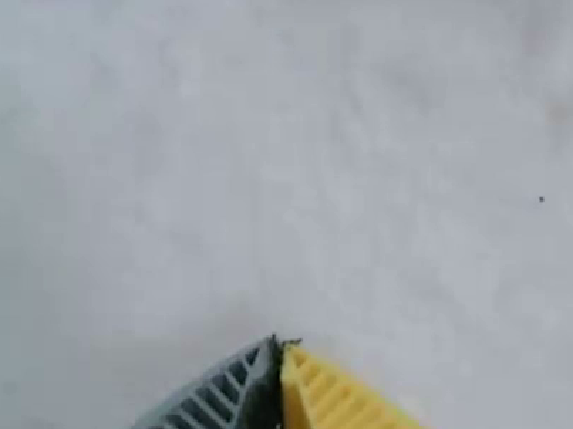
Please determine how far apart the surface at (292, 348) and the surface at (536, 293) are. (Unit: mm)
56
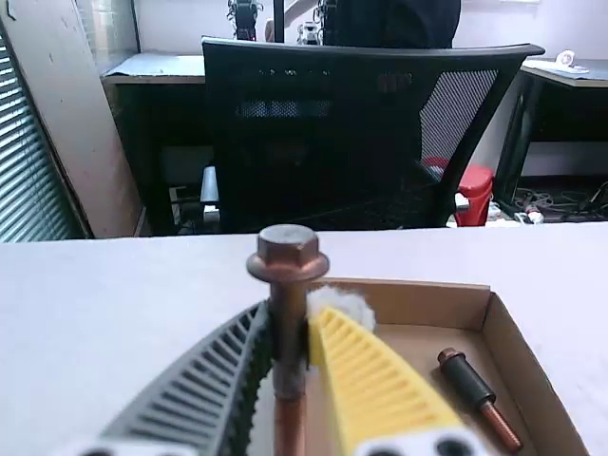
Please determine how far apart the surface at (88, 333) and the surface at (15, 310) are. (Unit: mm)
82
